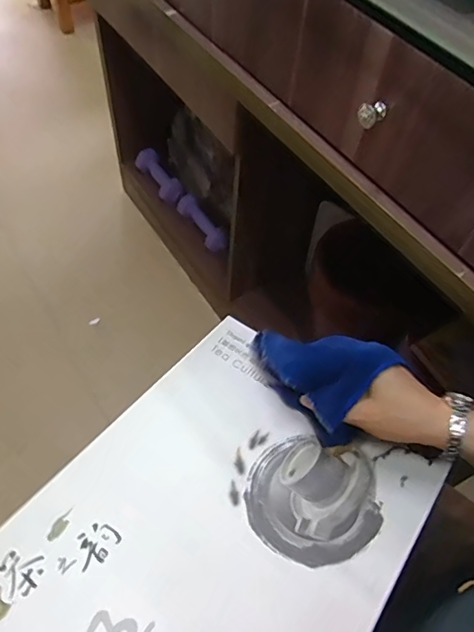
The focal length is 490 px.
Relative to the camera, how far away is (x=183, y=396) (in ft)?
1.59

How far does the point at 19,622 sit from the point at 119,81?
1202 millimetres

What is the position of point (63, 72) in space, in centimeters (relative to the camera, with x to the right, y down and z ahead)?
(-68.6, -96.3, 193.0)

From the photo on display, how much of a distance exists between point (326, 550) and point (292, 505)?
1.75 inches

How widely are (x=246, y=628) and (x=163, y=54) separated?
2.747 feet

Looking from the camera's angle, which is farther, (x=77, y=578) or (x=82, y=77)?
(x=82, y=77)

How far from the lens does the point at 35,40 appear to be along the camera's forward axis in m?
1.97

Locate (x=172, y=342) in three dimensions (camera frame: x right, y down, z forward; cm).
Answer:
(-16.9, 6.9, 128.2)

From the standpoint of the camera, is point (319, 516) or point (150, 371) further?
point (150, 371)

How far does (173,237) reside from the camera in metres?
1.29

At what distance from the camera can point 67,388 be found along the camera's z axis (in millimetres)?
1163

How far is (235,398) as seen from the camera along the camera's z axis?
0.49m

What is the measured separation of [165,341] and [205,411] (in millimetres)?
819

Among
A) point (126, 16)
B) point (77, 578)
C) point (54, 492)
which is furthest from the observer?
point (126, 16)

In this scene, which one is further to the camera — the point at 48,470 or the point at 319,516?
the point at 48,470

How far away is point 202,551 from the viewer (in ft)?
1.28

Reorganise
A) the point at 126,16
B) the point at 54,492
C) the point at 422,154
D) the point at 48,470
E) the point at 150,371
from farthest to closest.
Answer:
the point at 150,371, the point at 48,470, the point at 126,16, the point at 422,154, the point at 54,492

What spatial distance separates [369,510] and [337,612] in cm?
8.6

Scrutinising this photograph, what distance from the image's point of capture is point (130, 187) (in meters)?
1.43

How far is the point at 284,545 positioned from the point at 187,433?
0.426 feet

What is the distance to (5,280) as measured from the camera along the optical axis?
1264mm

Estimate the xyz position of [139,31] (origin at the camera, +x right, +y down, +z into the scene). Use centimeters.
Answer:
(-17.4, -50.6, 87.0)

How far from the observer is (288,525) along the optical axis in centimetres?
40.5
